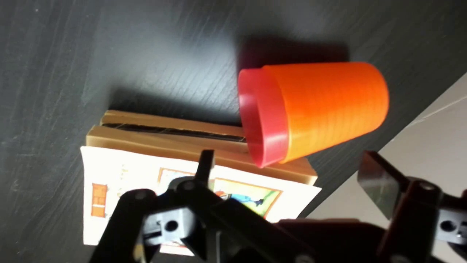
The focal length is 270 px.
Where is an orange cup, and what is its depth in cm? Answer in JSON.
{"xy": [331, 105], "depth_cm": 18.7}
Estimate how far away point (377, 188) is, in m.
0.138
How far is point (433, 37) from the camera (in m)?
0.236
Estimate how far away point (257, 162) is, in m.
0.223
